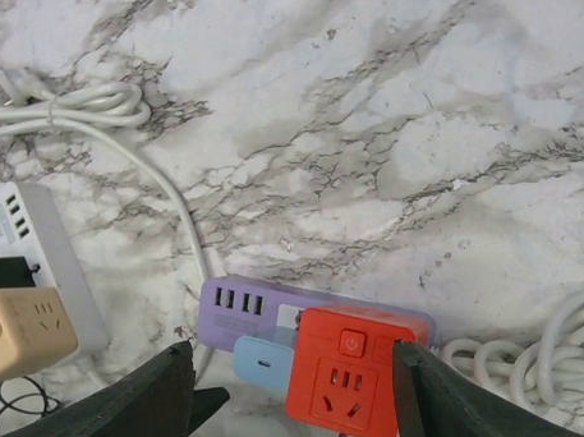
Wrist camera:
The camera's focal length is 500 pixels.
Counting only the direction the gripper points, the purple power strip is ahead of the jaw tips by 5.1 inches.
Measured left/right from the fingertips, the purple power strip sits 1.8 inches to the left.
